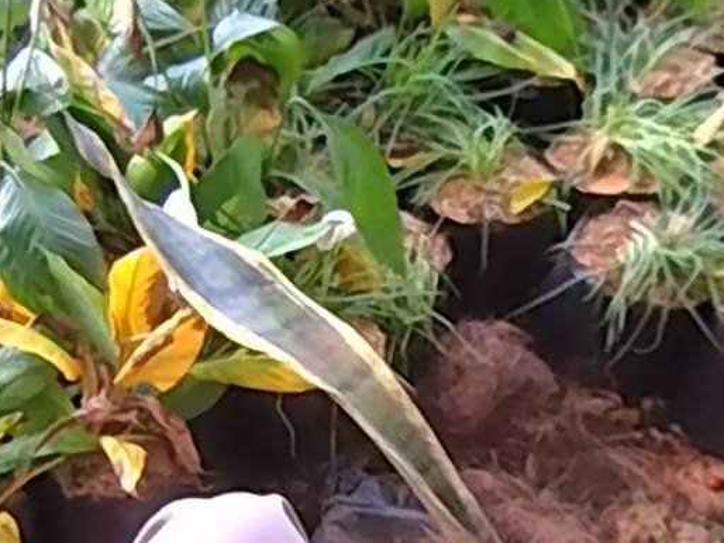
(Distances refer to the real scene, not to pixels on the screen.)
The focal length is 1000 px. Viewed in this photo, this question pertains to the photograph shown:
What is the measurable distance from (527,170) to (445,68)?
0.497 feet

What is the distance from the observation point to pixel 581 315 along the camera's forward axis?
3.531 ft

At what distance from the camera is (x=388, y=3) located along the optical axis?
1.391 meters

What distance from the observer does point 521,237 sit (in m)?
1.146

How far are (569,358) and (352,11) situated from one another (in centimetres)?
52.7

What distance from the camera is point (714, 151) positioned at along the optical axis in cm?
118.1

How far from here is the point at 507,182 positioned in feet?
3.819

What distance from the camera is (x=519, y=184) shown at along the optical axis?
116.3 cm

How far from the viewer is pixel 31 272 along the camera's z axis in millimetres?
879

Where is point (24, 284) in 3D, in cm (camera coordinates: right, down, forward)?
(-30.9, 1.1, 88.4)

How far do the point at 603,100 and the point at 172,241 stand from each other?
90.1cm

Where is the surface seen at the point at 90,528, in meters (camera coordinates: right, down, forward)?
(-0.259, 0.248, 0.920)

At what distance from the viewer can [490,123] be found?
1192 millimetres

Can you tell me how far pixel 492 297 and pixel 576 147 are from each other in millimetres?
201

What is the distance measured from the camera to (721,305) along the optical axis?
3.492 feet

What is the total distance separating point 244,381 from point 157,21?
1.339 ft

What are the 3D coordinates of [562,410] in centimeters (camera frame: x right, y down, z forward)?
(20.2, 14.7, 109.0)
